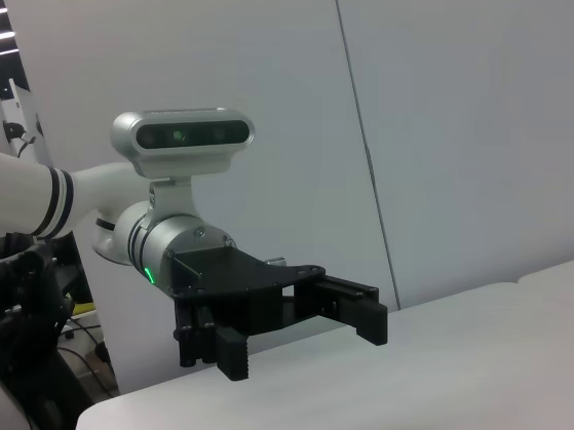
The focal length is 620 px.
Need depth of the spot at pixel (370, 350) from the camera. [centimeters]
74.1 cm

Please verify whether the lens is less than 62 cm from the spot at pixel (96, 280). Answer yes or no.
No

how far apart the spot at pixel (206, 20) and the spot at pixel (68, 81)
[centimeters]
18.1 cm

